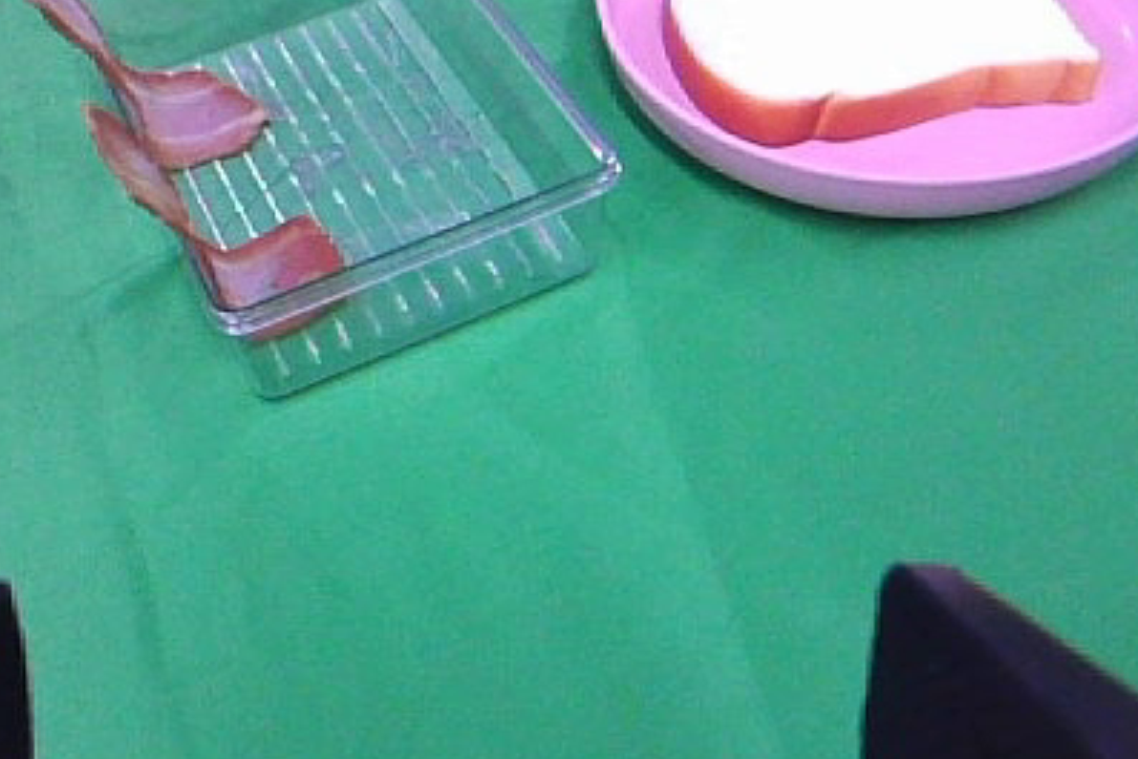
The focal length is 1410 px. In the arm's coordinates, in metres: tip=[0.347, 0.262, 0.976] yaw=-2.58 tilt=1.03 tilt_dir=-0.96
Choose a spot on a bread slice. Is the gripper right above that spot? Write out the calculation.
Bread slice: at (858, 21)
Where the gripper would land: below the image
Error right in the image ≈ 0.133 m
Error up in the image ≈ 0.336 m
Image right, in the arm's axes = (cos(yaw), sin(yaw)) = (cos(-2.58), sin(-2.58)) = (-0.846, -0.533)
Image up, in the arm's axes = (-sin(yaw), cos(yaw)) = (0.533, -0.846)
Move = error right × image right + error up × image up = 0.133 × (-0.846, -0.533) + 0.336 × (0.533, -0.846) = (0.067, -0.355) m
Goal = tip + move = (0.347, 0.262) + (0.067, -0.355) = (0.414, -0.093) m
Distance to move = √(0.067² + (-0.355)²) = 0.361 m
Lined up (within 0.02 m)? 0.361 ≥ 0.02, so no
